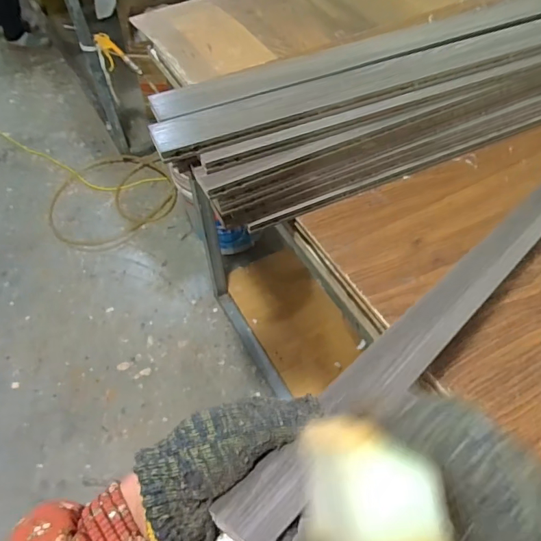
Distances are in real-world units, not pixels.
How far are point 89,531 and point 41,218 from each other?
1901 mm

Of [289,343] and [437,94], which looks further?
[289,343]

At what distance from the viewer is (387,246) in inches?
20.44

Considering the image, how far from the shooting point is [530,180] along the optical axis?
579mm

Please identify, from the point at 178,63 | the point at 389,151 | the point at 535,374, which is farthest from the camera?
the point at 178,63

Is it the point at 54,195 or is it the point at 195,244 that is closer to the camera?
the point at 195,244

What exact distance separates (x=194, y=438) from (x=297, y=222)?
0.346 m

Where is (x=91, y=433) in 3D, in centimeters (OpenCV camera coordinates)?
(-53.8, 48.9, 128.4)

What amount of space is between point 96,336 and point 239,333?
509mm

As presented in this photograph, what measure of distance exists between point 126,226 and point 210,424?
1.671 m

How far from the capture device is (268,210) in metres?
0.522

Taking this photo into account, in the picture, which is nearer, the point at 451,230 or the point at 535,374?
the point at 535,374

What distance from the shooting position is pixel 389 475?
18.8cm

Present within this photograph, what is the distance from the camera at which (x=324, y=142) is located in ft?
1.625

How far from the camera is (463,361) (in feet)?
1.407

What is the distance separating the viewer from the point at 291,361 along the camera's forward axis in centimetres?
131.0

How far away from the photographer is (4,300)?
1.633 m

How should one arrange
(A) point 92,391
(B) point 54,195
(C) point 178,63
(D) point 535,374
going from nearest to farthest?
(D) point 535,374
(C) point 178,63
(A) point 92,391
(B) point 54,195

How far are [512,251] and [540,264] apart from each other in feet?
0.465

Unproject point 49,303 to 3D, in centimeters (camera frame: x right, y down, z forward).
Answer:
(-82.8, 12.2, 160.0)

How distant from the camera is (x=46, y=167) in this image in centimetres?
204.1

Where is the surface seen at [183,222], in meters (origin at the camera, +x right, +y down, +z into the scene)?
(-0.358, -0.195, 1.752)

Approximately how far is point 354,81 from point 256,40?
0.393 metres
